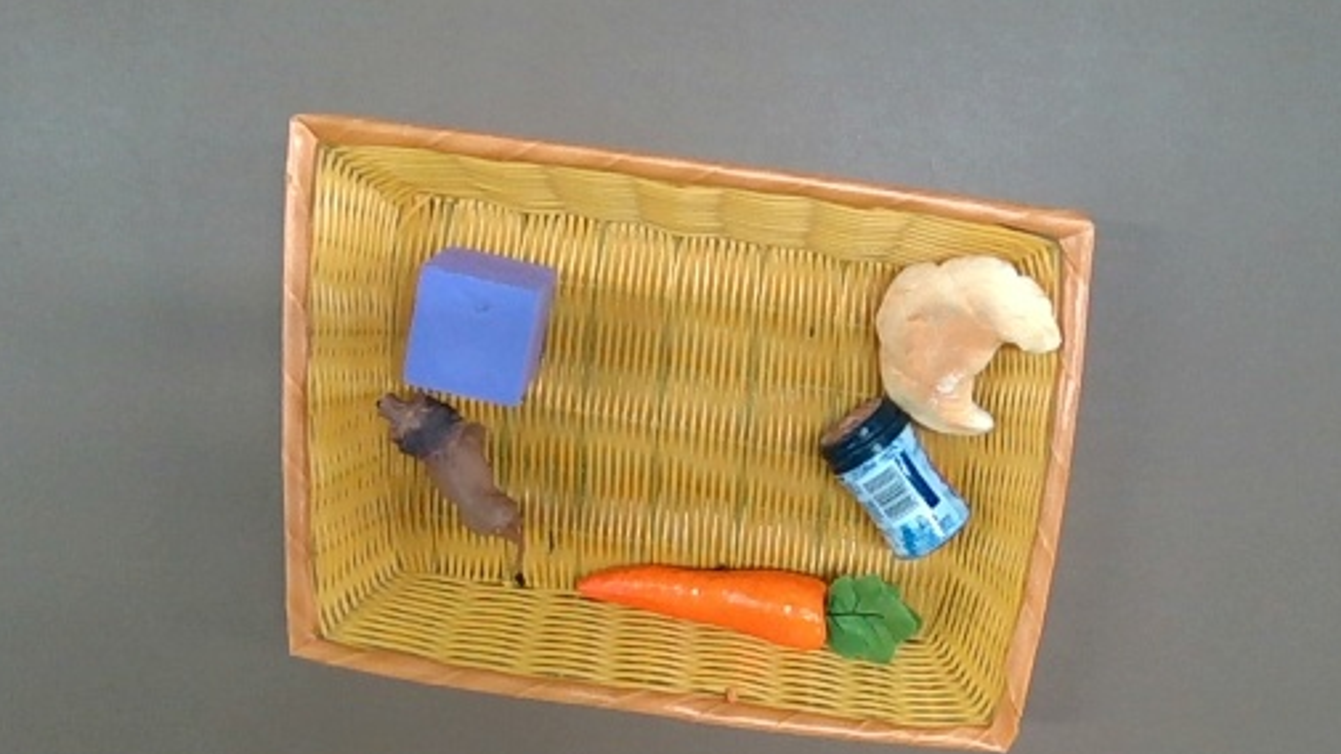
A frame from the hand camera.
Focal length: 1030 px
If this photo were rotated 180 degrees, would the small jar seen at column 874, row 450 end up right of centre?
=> No.
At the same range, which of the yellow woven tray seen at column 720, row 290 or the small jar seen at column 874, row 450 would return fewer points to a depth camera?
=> The small jar.
